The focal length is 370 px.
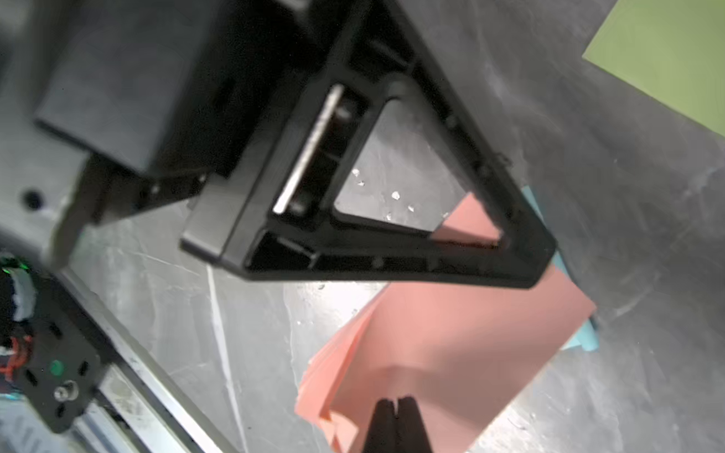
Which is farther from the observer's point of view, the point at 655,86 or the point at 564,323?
the point at 655,86

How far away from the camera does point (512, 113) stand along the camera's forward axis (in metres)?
0.184

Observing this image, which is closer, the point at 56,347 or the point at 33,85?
the point at 33,85

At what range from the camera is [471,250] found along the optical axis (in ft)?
0.320

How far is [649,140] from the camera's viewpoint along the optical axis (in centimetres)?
16.3

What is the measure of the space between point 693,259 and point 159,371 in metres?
0.315

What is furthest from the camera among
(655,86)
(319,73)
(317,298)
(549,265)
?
(317,298)

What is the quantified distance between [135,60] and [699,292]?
21.6cm

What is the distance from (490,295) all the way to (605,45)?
5.62 inches

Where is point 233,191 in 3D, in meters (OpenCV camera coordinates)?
(-0.026, -0.007, 0.078)

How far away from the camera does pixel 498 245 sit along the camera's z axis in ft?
0.324

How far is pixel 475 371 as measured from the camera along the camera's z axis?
108 mm

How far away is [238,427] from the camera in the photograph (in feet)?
0.805

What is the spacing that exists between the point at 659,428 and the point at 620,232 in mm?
85

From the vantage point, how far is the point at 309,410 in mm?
107

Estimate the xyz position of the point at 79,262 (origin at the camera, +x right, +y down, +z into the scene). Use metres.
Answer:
(-0.208, 0.024, 0.291)

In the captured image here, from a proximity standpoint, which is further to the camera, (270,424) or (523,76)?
(270,424)

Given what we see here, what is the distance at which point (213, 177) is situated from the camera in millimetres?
78

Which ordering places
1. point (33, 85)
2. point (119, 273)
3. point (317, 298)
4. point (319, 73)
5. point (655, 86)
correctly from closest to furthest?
point (33, 85) → point (319, 73) → point (655, 86) → point (317, 298) → point (119, 273)

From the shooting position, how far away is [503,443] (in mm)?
189

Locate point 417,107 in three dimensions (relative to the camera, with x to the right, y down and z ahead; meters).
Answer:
(0.013, -0.025, 0.082)

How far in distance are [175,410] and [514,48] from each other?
0.293 metres

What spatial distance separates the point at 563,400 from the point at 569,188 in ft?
0.316
